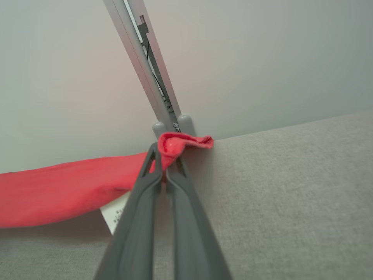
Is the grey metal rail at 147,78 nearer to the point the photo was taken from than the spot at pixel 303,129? No.
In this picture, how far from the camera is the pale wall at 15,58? 41.9 cm.
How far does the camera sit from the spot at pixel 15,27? 37.8 cm.
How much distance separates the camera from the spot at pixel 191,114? 54.2 cm.
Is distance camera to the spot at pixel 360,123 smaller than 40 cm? Yes.
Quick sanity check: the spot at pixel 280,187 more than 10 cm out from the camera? Yes.
